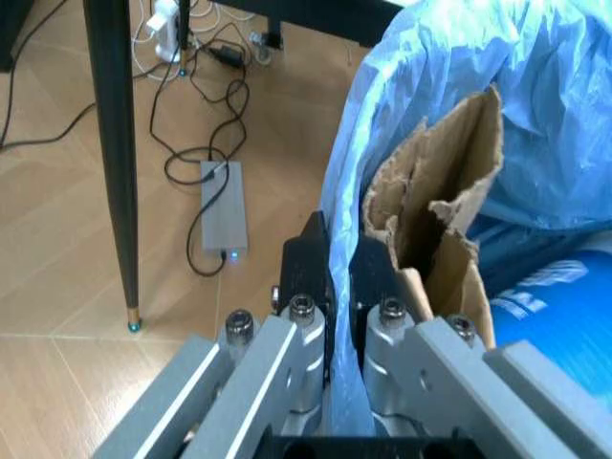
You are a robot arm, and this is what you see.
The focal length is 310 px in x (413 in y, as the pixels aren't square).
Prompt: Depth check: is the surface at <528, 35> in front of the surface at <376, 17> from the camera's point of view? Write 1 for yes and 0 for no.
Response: 1

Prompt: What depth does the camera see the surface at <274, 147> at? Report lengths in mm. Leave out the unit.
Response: 1203

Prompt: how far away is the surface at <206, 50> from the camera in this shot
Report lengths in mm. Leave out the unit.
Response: 1308

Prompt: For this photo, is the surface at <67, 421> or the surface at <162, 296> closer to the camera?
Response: surface at <67, 421>

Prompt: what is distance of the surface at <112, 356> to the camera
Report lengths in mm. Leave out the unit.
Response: 786

